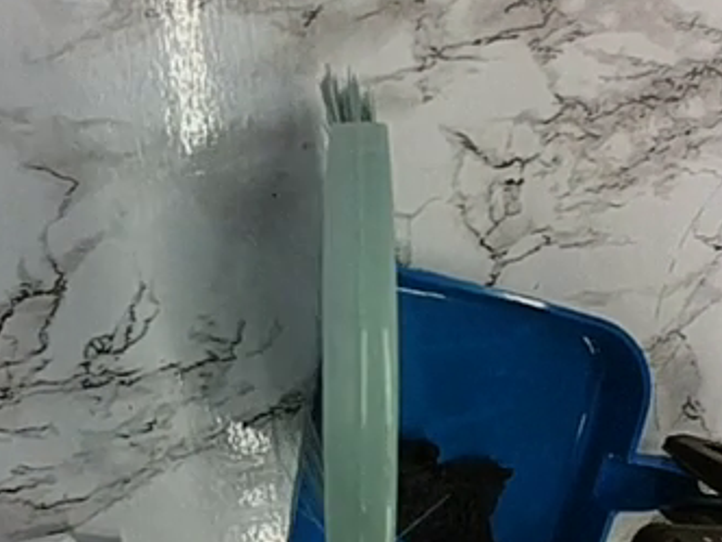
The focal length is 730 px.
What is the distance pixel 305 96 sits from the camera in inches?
8.32

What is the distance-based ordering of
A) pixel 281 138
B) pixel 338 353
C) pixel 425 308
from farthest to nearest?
pixel 425 308 → pixel 281 138 → pixel 338 353

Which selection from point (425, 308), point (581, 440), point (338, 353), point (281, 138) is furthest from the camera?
point (581, 440)

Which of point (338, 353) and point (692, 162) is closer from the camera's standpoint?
point (338, 353)

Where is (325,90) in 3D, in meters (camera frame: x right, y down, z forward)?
(-0.010, -0.053, 0.210)

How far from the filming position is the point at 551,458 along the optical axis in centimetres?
25.4

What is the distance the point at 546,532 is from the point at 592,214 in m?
0.120

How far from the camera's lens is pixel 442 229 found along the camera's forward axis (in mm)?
232

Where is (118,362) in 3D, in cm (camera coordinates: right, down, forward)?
(-7.1, 2.6, 20.7)

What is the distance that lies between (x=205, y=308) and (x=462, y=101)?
10.2cm

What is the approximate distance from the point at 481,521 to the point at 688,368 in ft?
0.363

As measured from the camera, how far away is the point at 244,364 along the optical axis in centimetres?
21.9

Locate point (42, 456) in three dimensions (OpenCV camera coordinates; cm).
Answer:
(-9.7, 5.5, 20.3)

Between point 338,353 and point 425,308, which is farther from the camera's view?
point 425,308

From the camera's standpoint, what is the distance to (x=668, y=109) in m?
0.254

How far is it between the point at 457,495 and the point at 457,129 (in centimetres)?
12.0

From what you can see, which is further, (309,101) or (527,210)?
(527,210)

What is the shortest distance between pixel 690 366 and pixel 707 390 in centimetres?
1.8

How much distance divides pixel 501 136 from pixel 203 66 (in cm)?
9.7

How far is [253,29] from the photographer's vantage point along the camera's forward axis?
0.666ft

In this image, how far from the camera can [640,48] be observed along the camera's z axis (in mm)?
246

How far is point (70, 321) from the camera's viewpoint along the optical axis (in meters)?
0.200

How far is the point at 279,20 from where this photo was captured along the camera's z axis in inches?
8.07
